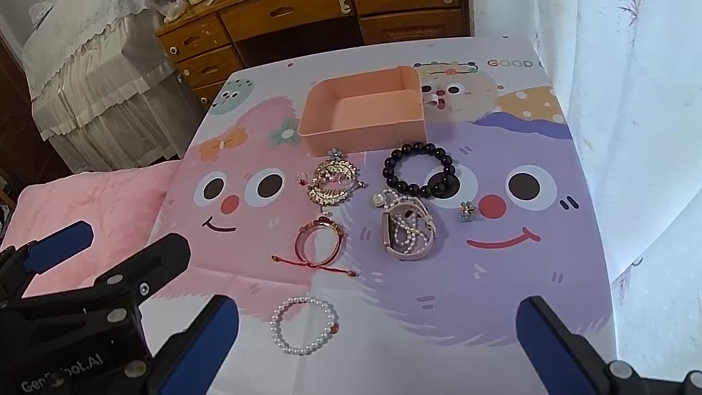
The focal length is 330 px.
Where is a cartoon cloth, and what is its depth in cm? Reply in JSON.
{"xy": [425, 362], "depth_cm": 30.1}
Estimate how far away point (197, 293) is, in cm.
39.7
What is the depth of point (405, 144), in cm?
45.0
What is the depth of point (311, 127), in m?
0.493
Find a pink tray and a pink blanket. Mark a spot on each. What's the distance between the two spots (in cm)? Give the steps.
Pink tray: pixel (368, 110), depth ≈ 51.6 cm
Pink blanket: pixel (118, 203), depth ≈ 75.2 cm
Gap across the image ≈ 75.3 cm
Depth gap = 75.2 − 51.6 = 23.6 cm
Distance = √(gap across the image² + depth gap²) = √(75.3² + 23.6²) = 78.9 cm
